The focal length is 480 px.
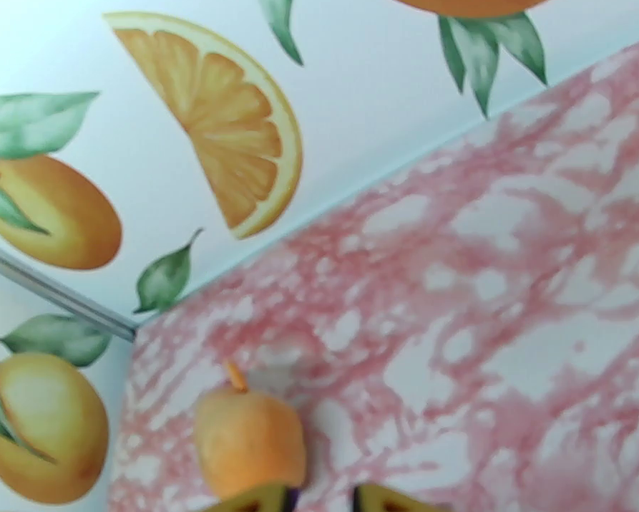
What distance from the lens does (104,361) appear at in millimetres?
847

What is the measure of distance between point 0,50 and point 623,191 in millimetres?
660

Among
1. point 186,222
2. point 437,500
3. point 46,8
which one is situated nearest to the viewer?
point 437,500

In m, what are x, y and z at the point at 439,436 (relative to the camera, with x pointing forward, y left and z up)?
(0.341, -0.092, -0.138)

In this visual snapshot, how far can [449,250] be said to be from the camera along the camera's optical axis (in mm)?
428

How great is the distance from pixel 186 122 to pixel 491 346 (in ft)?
1.326

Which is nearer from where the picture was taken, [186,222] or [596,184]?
[596,184]

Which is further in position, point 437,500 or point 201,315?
point 201,315

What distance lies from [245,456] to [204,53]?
38.6 cm

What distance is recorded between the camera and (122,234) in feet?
2.249

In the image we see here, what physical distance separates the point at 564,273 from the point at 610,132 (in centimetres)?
14.2

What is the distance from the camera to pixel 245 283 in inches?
25.49

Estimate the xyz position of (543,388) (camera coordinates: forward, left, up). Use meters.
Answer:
(0.301, -0.158, -0.092)

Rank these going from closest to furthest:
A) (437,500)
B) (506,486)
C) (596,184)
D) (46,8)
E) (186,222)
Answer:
1. (506,486)
2. (437,500)
3. (596,184)
4. (46,8)
5. (186,222)

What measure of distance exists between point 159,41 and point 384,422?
42.7 cm

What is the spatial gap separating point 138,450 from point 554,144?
0.681 metres

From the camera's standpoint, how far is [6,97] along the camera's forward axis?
1.575 ft

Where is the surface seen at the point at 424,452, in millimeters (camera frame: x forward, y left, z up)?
(343, -82, -152)

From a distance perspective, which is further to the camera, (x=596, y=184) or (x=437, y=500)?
(x=596, y=184)

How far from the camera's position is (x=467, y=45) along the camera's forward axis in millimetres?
426

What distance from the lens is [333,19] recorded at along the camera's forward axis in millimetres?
418

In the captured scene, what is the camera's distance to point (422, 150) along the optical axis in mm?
522

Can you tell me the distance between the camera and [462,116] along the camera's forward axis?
49.6 cm
